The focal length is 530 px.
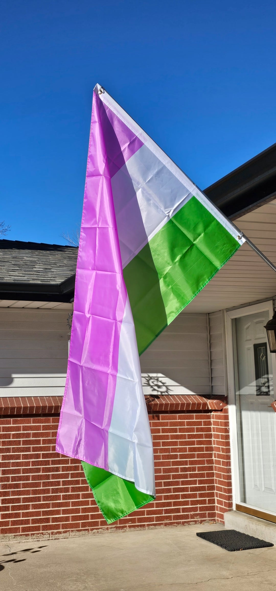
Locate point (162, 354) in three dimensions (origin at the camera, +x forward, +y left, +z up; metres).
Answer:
(8.11, -0.38, -0.91)

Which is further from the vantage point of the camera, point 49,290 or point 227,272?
point 49,290

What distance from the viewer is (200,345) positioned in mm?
8352

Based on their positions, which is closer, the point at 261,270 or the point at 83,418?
the point at 83,418

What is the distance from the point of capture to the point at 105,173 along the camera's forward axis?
3.06 metres

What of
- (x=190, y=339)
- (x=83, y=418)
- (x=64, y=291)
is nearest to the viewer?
(x=83, y=418)

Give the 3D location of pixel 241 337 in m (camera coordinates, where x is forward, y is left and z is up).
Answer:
(7.79, -1.52, -0.62)

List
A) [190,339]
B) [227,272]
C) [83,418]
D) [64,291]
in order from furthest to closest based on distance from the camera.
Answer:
[190,339] → [64,291] → [227,272] → [83,418]

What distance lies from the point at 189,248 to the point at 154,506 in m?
5.59

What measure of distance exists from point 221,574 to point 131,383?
3.77 m

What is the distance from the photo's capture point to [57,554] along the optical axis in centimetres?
627

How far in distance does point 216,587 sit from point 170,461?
264 cm

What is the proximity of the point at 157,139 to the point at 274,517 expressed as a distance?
541 cm

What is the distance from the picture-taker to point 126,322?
9.17 ft

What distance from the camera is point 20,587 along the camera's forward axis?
5.19 meters

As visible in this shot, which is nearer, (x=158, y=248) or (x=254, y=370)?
(x=158, y=248)

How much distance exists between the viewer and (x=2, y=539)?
22.1 feet

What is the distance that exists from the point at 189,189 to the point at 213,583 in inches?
163

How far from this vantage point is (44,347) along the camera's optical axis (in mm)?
7395

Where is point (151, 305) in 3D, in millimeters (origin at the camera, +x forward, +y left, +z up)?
(3008, -76, -57)

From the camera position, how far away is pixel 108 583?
5.27 metres

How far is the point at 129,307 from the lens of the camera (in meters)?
2.82

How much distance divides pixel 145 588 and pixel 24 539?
7.50ft
